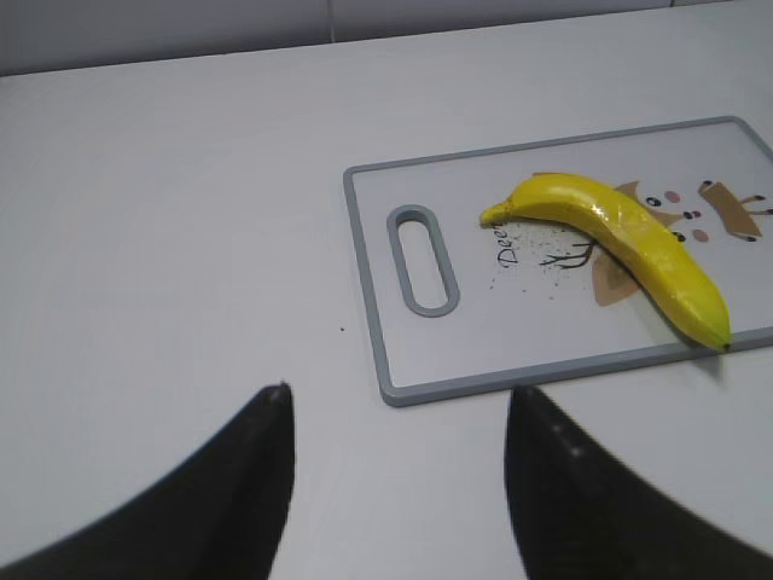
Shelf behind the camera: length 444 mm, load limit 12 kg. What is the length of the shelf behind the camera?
444 mm
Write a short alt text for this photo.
A banana lies on a grey-edged cutting board with a deer drawing, on a white table.
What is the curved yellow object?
A banana
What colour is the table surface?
White
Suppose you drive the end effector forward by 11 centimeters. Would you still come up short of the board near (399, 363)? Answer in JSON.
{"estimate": true}
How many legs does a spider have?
Eight
